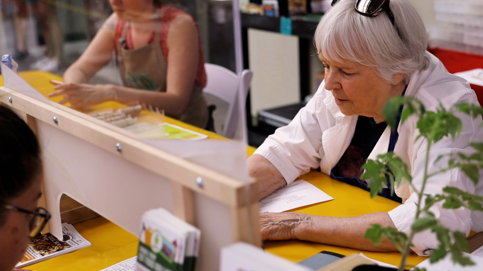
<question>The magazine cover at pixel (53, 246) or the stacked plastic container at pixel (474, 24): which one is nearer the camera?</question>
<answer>magazine cover</answer>
